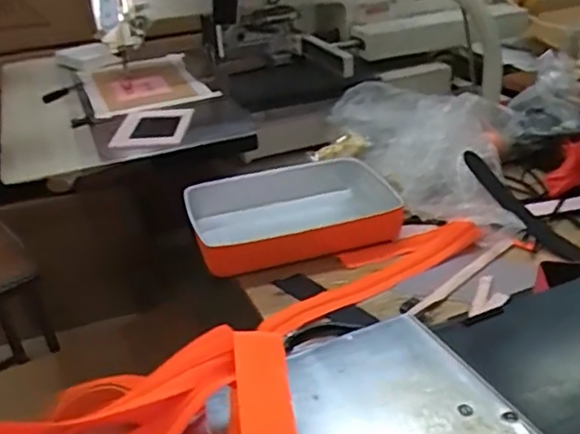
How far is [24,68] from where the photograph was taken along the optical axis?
4.468 ft

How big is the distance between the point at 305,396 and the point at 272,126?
650 mm

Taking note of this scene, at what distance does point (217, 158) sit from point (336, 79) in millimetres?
352

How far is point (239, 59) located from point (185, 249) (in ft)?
1.811

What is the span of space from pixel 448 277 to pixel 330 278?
0.451ft

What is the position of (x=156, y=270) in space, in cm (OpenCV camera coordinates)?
(-35.4, 14.2, 163.9)

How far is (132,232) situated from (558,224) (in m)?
1.066

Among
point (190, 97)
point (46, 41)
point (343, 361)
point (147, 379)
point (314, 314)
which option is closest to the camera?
point (147, 379)

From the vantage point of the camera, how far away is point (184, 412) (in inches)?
15.94

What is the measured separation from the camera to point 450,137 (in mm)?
855

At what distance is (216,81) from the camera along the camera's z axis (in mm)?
1207

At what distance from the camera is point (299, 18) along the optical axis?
1.311 metres

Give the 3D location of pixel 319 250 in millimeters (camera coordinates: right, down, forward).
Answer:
(36, 41, 754)

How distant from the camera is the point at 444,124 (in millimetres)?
876

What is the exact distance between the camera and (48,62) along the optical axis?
1.299 m

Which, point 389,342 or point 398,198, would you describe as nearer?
point 389,342

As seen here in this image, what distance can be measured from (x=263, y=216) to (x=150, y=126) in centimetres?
26.9

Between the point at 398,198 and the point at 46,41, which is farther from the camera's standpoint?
the point at 46,41

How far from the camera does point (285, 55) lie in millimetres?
1271

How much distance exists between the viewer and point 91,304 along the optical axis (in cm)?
166.6

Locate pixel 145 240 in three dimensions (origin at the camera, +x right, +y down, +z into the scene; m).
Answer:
(-0.370, 0.061, 1.581)

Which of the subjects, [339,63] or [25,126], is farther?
[339,63]

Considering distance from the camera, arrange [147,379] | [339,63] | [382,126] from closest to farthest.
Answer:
1. [147,379]
2. [382,126]
3. [339,63]
